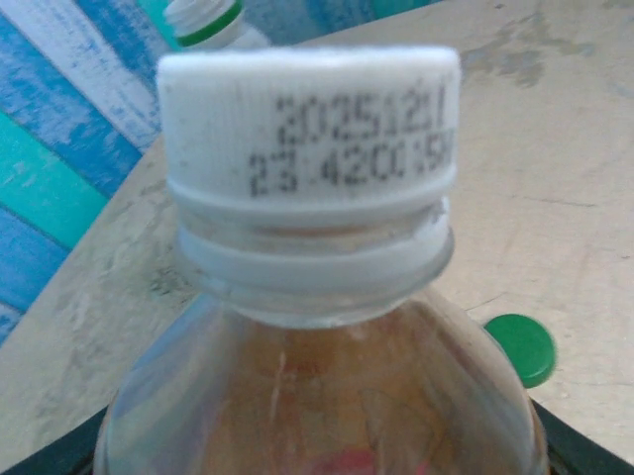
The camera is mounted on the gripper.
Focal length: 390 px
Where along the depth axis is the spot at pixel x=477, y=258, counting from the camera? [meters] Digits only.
0.264
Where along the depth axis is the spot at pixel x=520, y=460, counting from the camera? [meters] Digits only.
0.055
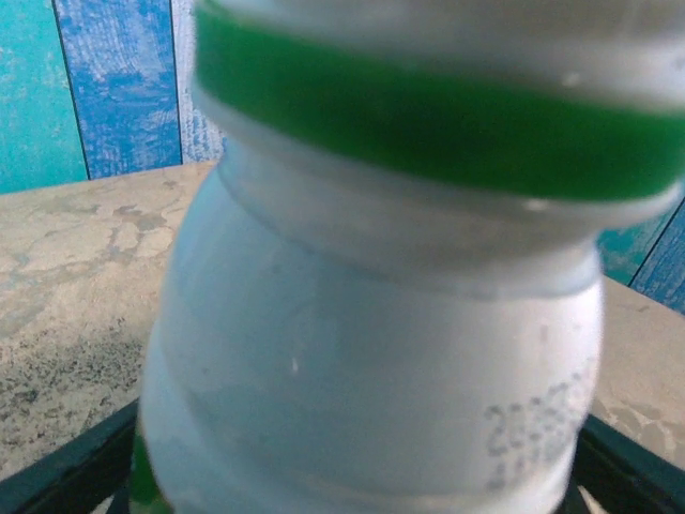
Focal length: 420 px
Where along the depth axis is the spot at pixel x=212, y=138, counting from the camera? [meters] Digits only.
0.479
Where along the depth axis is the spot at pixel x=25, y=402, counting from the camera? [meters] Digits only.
0.201
